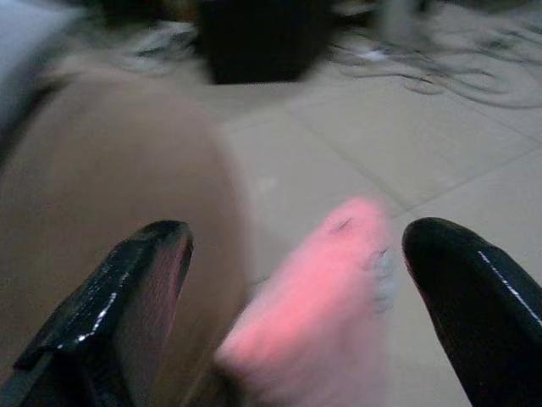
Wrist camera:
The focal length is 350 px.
The spot at (411, 241) lies at roughly 10.0 centimeters from the camera.
The camera sees the spot at (339, 166) at a depth of 102.6 centimeters.
Between the spot at (178, 237) and the spot at (138, 301), the one that lies farther from the camera is the spot at (178, 237).
The range from the camera to the spot at (107, 263) is 7.2 centimeters.
Along the camera's viewing axis, the spot at (155, 267) is 7.6 centimeters out.
From the viewpoint of this photo, the spot at (167, 281) is 8.5 centimeters away.
